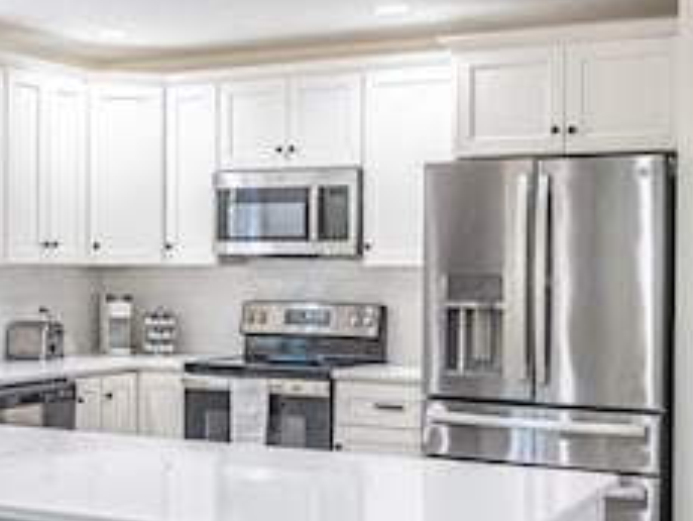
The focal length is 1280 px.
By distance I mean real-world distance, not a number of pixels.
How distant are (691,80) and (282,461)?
248 centimetres

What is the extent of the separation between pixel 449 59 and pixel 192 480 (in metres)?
3.44

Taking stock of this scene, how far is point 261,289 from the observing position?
6599mm

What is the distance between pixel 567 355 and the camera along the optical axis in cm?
489

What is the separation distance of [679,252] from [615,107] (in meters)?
0.70

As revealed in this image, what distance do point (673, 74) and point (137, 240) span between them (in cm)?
273

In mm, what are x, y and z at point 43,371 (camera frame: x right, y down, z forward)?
(-1343, 490, 5578)

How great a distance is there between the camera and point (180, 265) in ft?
21.3

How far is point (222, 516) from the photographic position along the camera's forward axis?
2.39 metres

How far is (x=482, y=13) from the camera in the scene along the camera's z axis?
564cm

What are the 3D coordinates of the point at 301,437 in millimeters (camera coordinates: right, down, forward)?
(-207, 781, 5664)

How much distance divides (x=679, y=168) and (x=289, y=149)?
2.03 m

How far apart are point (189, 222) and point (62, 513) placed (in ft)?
13.4

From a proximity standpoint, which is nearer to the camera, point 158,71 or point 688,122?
point 688,122

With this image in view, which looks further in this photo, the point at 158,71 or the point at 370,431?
the point at 158,71

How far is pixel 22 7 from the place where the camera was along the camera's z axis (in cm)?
537

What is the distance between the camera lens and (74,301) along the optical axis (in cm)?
668

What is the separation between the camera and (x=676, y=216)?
4834 mm

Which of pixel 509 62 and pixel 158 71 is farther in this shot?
pixel 158 71

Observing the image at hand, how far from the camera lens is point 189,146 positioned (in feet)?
21.1

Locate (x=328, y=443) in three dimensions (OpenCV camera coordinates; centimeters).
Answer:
(-9, 80, 559)
